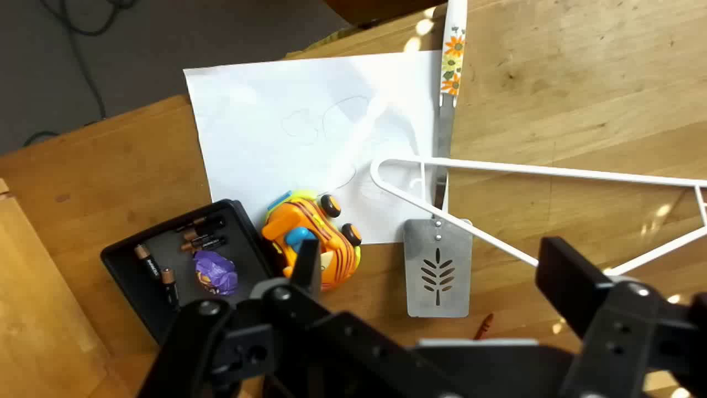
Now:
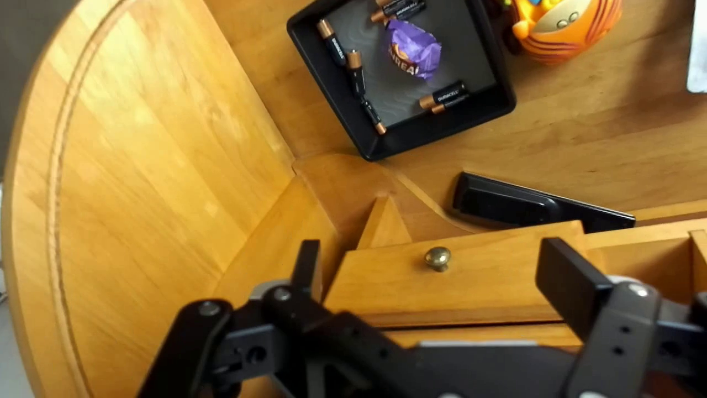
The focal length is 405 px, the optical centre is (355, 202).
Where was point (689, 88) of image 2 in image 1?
[409, 314]
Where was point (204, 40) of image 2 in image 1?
[20, 256]
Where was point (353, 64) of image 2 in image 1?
[166, 280]
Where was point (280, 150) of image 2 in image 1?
[92, 350]
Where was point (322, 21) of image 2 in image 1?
[140, 246]
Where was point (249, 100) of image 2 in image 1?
[63, 306]
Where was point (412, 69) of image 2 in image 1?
[213, 290]
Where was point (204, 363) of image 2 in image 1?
on the gripper
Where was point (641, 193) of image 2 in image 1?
hidden
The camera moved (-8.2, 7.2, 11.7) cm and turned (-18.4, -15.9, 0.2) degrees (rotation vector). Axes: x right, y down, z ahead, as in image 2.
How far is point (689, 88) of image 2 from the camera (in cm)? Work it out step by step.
Same point in image 1: (409, 314)
Lens distortion: small
Corrected for the turn = (409, 314) rotated by (18.4, 15.9, -0.2) degrees = (528, 183)
Parallax in x = 528 − 689 = -161 px
Pixels from centre = 528 − 355 = 173 px
Depth = (focal length × move right − pixels from centre × move ahead) / parallax = (405 × (-8.2) − 173 × 11.7) / (-161) = (-3321 − 2024.1) / (-161) = -5345.1 / (-161) = 33.2 cm
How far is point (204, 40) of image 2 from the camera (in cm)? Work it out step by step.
Same point in image 1: (20, 256)
Lens distortion: small
Corrected for the turn = (20, 256) rotated by (18.4, 15.9, -0.2) degrees = (176, 127)
Parallax in y = 127 − 40 = 87 px
Pixels from centre = 127 − 202 = -75 px
Depth = (focal length × move down − pixels from centre × move ahead) / parallax = (405 × 7.2 − (-75) × 11.7) / 87 = (2916 − (-877.5)) / 87 = 3793.5 / 87 = 43.6 cm
